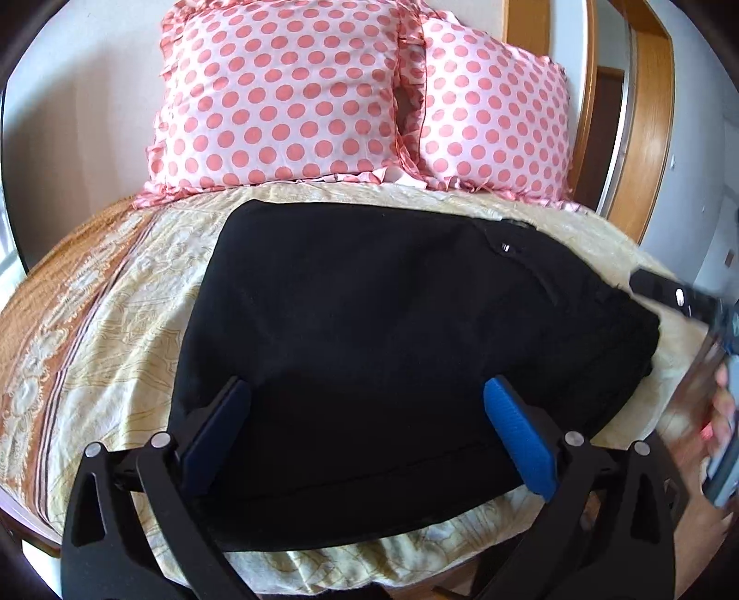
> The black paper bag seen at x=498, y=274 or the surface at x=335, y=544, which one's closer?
I can't answer that: there isn't a black paper bag in the photo.
> From this vantage point, how far off is the surface at x=556, y=132, in millimetres?
The distance between the lens and the surface at x=556, y=132 is 423 mm.
> Tell me if the surface at x=594, y=420 is farther away than the surface at x=331, y=229.
no
> Which is farther out, the black pants seen at x=369, y=299 or the surface at x=596, y=171?
Of the black pants seen at x=369, y=299 and the surface at x=596, y=171, the one with the larger depth is the surface at x=596, y=171.
